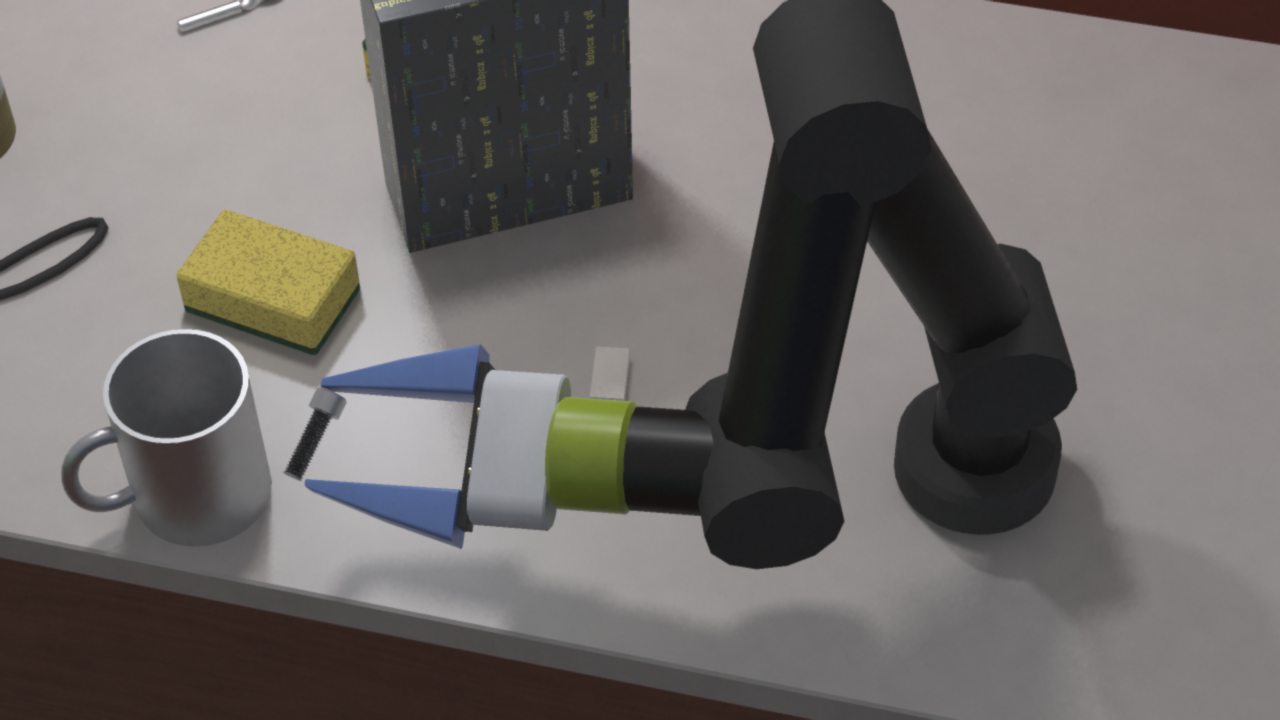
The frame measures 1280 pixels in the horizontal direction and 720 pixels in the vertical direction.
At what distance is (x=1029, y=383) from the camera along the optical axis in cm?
133.3

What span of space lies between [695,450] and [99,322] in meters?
0.466

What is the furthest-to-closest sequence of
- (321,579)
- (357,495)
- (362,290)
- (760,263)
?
1. (362,290)
2. (321,579)
3. (357,495)
4. (760,263)

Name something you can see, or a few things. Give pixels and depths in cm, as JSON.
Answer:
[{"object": "sponge", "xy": [269, 281], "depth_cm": 151.7}, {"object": "bolt", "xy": [316, 427], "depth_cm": 134.7}]

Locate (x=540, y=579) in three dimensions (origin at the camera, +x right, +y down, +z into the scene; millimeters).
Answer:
(-58, 129, 1419)

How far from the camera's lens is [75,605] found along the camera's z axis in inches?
92.67

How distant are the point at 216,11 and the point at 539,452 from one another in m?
0.559

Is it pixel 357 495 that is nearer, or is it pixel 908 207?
pixel 908 207

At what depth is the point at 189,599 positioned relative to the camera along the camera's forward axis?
2.356 metres

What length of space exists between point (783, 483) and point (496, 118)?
37.6 centimetres

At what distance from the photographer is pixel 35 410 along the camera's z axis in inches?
59.13

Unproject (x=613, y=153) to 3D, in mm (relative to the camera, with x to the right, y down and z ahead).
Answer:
(-17, -134, 1566)

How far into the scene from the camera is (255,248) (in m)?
1.535

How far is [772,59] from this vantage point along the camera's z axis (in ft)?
3.899

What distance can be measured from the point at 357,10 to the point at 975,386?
0.612 m

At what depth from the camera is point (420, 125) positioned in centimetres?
149.3

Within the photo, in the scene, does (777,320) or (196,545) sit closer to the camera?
(777,320)

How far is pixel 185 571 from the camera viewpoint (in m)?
1.428
